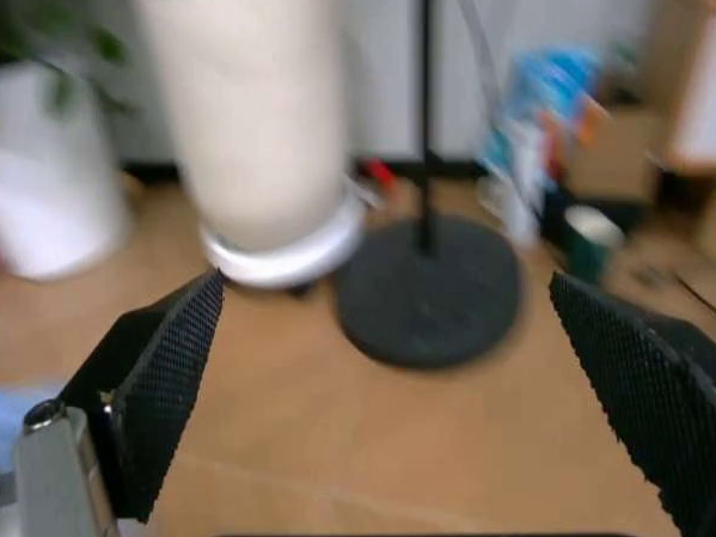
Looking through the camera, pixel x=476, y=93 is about 1112 mm away.
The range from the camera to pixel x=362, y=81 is 1175 mm.
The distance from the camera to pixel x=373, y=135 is 1236 mm.
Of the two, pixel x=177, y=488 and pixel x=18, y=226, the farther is pixel x=18, y=226.
